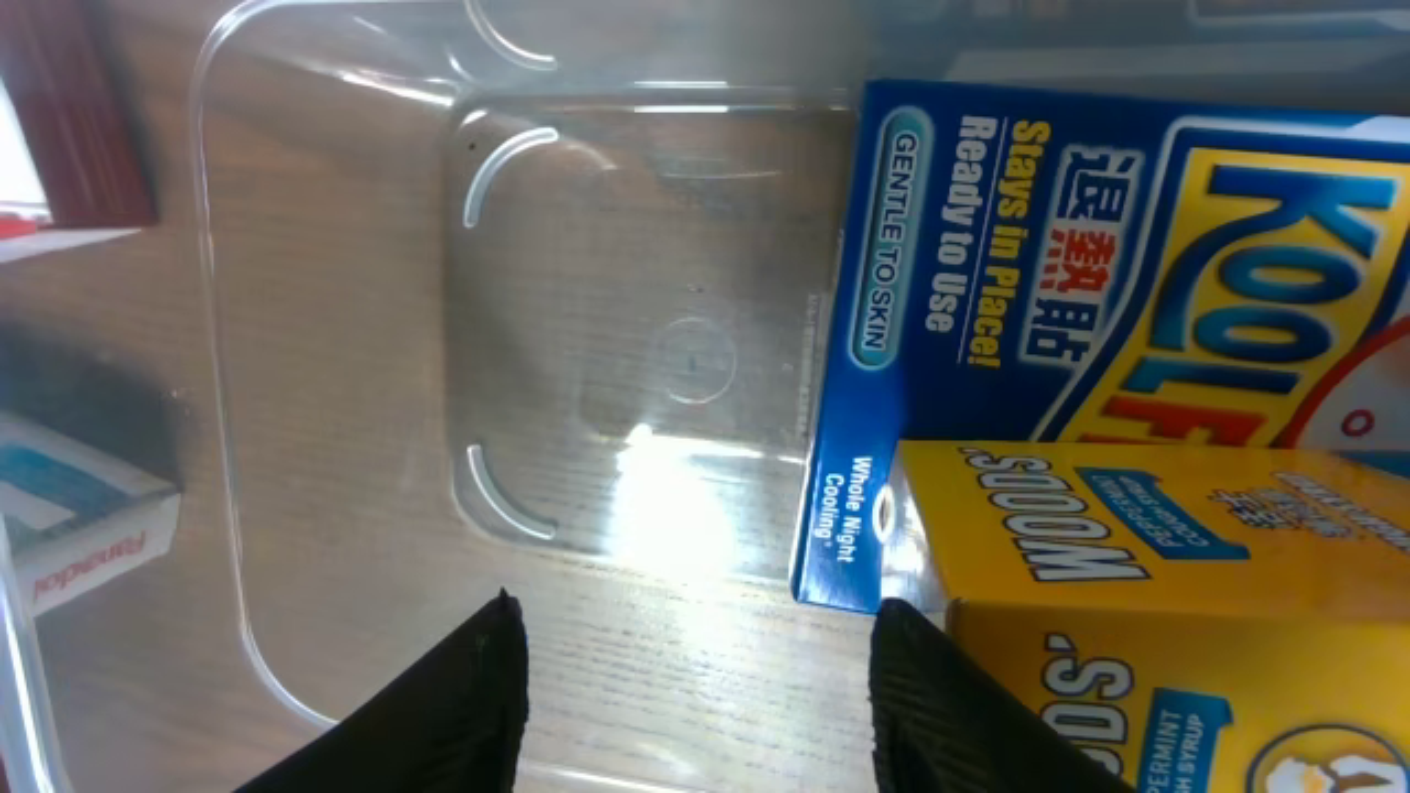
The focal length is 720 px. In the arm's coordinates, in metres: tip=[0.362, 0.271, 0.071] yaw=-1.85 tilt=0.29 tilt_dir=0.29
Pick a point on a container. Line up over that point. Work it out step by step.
Container: at (521, 188)
Going straight down, the gripper lands at: (752, 478)
Offset right in the picture ≈ -0.055 m
Offset up in the picture ≈ 0.068 m
Picture right, in the arm's axes = (cos(yaw), sin(yaw)) = (cos(-1.85), sin(-1.85)) = (-0.276, -0.961)
Picture up, in the arm's axes = (-sin(yaw), cos(yaw)) = (0.961, -0.276)
Move = offset right × picture right + offset up × picture up = -0.055 × (-0.276, -0.961) + 0.068 × (0.961, -0.276) = (0.081, 0.034) m
Target = tip + move = (0.362, 0.271) + (0.081, 0.034) = (0.443, 0.305) m
Length of the move = √(0.081² + 0.034²) = 0.088 m
Lined up to begin with (within 0.02 m)? 0.088 ≥ 0.02, so no
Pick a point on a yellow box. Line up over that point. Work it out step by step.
Yellow box: at (1177, 580)
Going straight down, the gripper lands at: (752, 478)
Offset right in the picture ≈ 0.062 m
Offset up in the picture ≈ 0.012 m, ignoring height (the point only appears below the landing spot because of the viewpoint)
Picture right, in the arm's axes = (cos(yaw), sin(yaw)) = (cos(-1.85), sin(-1.85)) = (-0.276, -0.961)
Picture up, in the arm's axes = (-sin(yaw), cos(yaw)) = (0.961, -0.276)
Move = offset right × picture right + offset up × picture up = 0.062 × (-0.276, -0.961) + 0.012 × (0.961, -0.276) = (-0.006, -0.063) m
Target = tip + move = (0.362, 0.271) + (-0.006, -0.063) = (0.356, 0.208) m
Length of the move = √((-0.006)² + (-0.063)²) = 0.063 m
Lined up to begin with (within 0.02 m)? 0.063 ≥ 0.02, so no
